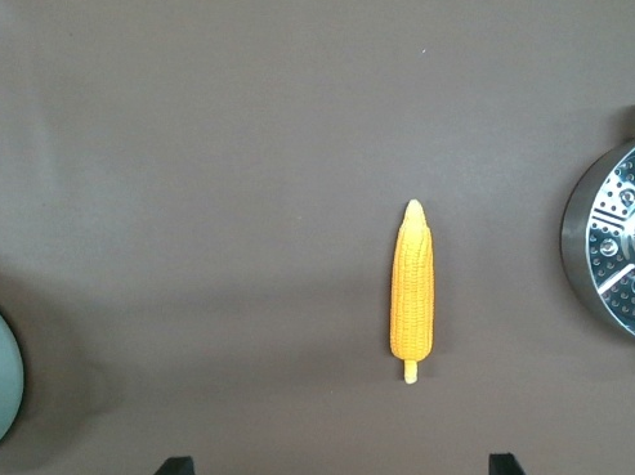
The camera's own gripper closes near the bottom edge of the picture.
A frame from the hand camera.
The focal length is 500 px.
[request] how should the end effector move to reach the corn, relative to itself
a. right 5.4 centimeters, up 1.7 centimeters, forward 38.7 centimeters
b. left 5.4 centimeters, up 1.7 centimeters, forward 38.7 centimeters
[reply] a
